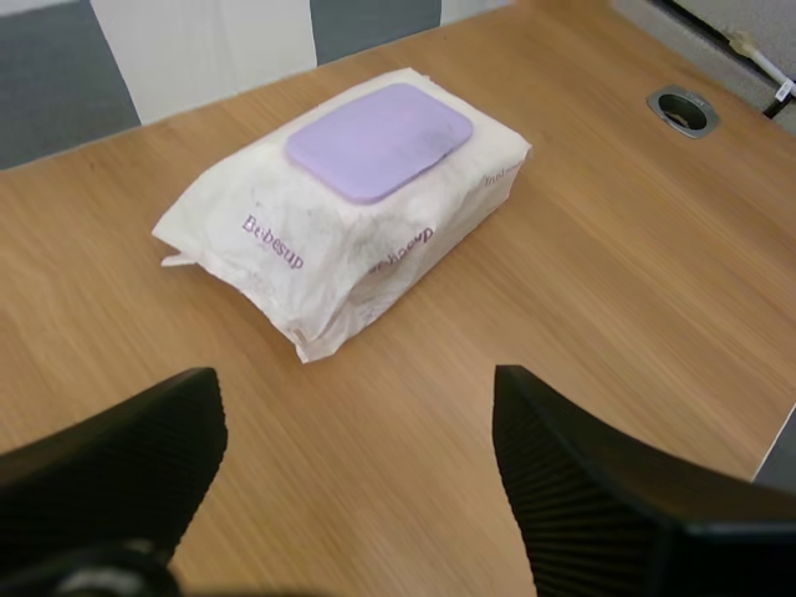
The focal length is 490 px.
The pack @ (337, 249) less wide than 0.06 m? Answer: no
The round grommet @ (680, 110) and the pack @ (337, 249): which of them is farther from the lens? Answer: the round grommet
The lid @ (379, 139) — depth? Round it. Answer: 28 cm
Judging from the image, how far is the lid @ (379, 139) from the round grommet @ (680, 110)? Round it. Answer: 40 cm
